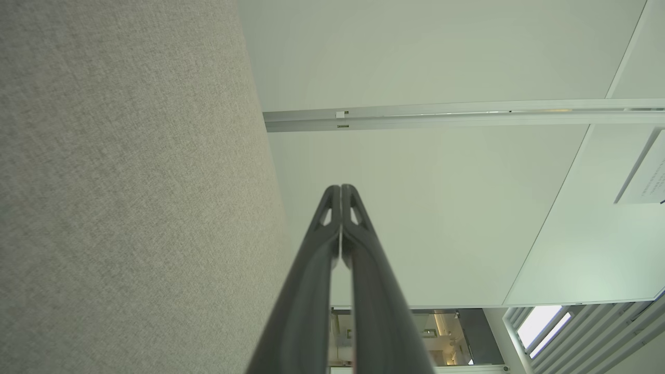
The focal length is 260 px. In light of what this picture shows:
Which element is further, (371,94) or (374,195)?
(374,195)

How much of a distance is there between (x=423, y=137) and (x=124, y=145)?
2.412 feet

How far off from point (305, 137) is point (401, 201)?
406mm

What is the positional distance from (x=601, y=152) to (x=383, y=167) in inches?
26.53

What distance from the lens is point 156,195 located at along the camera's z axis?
0.18m

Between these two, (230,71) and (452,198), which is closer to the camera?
(230,71)

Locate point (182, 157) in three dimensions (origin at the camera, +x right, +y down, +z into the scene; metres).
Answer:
(-0.127, -0.015, 0.212)

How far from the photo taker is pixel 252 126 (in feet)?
1.19

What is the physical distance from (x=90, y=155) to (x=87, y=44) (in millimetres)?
62

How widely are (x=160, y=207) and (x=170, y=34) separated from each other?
13.8 centimetres

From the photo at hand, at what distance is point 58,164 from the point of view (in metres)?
0.12

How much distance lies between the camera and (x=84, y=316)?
0.434 ft

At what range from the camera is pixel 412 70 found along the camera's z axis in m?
0.66

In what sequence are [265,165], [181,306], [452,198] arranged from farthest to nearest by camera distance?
[452,198] > [265,165] > [181,306]

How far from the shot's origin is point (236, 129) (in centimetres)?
30.8

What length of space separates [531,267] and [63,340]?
1.35 metres

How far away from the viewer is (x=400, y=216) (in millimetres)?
937

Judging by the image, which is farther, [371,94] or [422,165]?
[422,165]

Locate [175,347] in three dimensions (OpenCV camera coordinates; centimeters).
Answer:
(-12.8, 14.1, 19.8)

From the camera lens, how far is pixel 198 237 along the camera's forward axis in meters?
0.23

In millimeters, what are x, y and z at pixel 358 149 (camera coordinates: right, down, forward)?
(81, -84, 804)

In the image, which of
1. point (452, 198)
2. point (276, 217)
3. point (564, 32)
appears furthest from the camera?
point (452, 198)

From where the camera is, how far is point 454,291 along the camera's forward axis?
1140 mm
